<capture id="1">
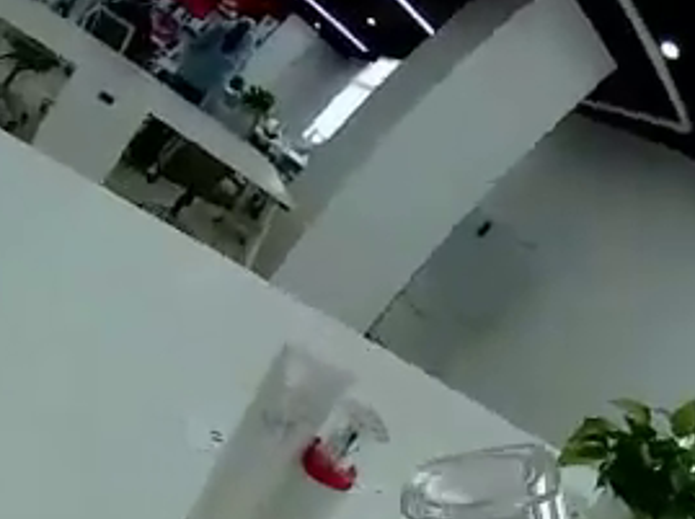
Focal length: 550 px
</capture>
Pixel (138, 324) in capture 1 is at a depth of 0.6m.
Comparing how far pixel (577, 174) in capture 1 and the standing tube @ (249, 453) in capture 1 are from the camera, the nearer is the standing tube @ (249, 453) in capture 1.
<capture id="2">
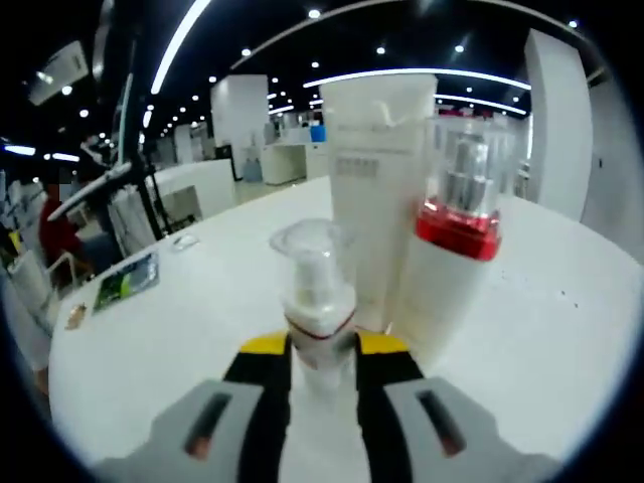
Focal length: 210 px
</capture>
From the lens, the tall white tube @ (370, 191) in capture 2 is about 0.1m away.
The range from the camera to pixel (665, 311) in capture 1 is 2.5m.
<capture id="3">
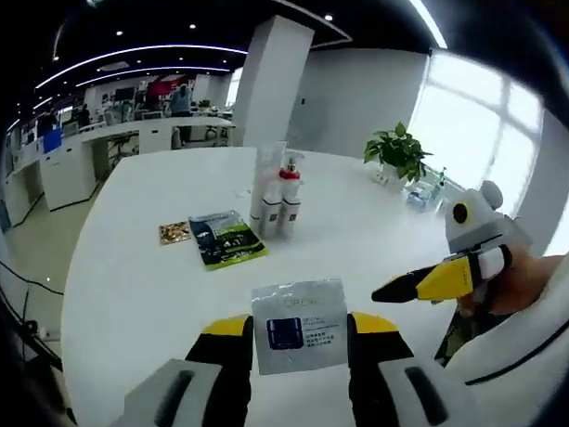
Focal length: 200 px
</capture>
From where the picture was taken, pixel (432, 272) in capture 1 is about 3.7m away.
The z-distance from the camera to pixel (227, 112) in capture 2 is 3.4m.
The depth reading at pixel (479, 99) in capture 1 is 2.7m.
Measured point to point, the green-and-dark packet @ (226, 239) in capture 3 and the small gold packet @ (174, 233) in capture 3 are 0.1m apart.
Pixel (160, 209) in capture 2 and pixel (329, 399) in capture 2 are 1.6m apart.
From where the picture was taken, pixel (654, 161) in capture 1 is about 3.1m away.
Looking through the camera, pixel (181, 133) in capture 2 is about 3.8m away.
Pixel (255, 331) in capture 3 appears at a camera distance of 0.1m.
